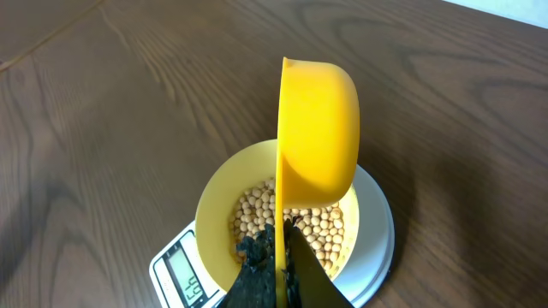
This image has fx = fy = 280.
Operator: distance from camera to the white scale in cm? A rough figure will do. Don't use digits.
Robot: twenty-five centimetres
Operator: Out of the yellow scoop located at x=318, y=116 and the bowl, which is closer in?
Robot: the yellow scoop
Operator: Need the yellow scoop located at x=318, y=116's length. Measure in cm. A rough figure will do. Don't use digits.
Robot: six centimetres
